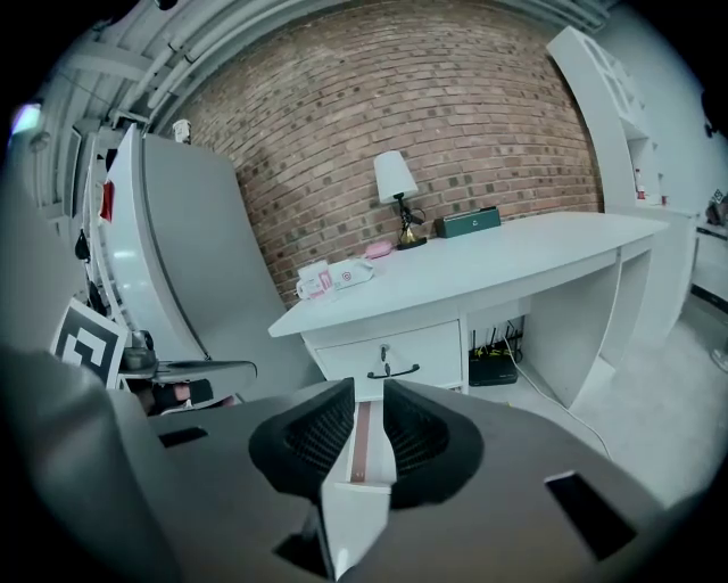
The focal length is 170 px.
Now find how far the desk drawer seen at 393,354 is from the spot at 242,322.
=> About 647 mm, straight-line.
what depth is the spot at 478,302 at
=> The depth is 306 mm.
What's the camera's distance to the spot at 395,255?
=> It's about 648 mm away.
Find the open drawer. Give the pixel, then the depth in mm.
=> No open drawer in view, so I can't say.
